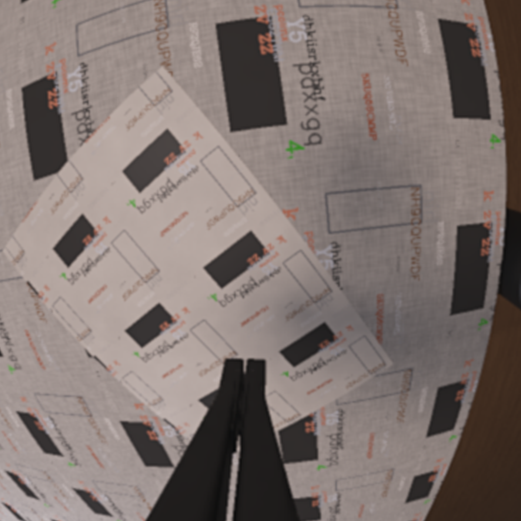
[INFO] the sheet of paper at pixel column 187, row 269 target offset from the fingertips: left: 2.0 inches, up: 0.4 inches, forward: 4.2 inches
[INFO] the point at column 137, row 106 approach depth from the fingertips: 4.0 inches
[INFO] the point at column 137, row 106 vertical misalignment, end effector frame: up: 5.0 inches
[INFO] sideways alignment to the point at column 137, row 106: left: 3.2 inches
